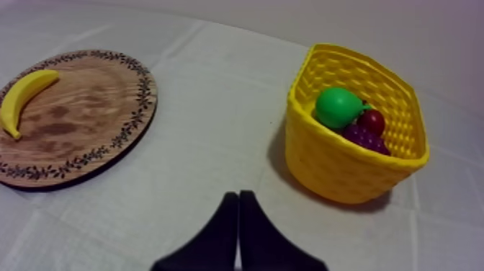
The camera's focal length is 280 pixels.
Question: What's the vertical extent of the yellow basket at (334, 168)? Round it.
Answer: It stands 11 centimetres high.

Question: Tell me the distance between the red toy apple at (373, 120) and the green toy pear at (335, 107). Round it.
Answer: It comes to 7 centimetres.

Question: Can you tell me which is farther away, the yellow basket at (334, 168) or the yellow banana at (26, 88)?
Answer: The yellow banana sits farther back.

